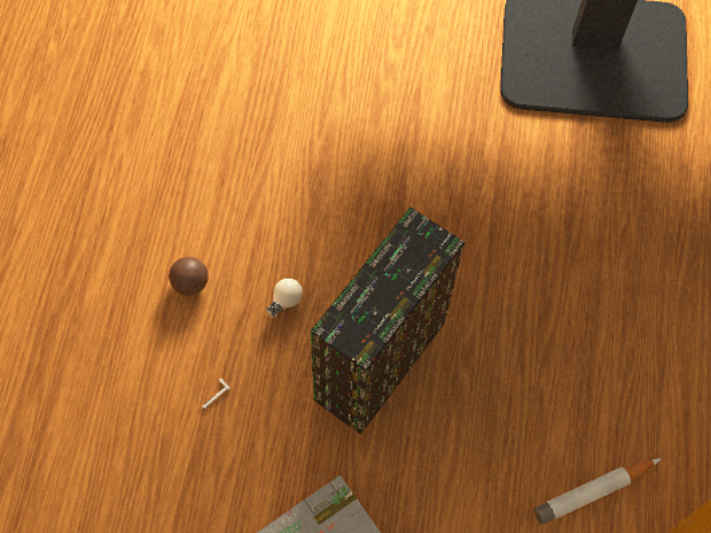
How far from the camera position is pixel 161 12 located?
1.407 meters

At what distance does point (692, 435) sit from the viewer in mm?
1201

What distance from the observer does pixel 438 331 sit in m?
1.240

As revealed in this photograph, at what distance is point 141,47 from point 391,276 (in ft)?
1.740

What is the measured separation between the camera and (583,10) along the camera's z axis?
4.345 ft

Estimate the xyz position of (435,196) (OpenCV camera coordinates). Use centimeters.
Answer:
(9.1, -8.0, 130.9)

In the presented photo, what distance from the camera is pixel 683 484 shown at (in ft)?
3.873

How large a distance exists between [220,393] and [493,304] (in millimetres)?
311

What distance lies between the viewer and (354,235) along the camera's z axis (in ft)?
4.224

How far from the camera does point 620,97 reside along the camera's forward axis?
4.449 ft

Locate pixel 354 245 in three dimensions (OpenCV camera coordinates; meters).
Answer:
(-0.002, -0.023, 1.282)

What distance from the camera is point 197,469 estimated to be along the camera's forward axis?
117.6 cm

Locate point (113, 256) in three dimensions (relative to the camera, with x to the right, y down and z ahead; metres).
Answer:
(-0.271, -0.011, 1.271)

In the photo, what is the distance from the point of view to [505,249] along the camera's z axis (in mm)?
1284

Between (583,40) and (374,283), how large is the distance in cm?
50.7
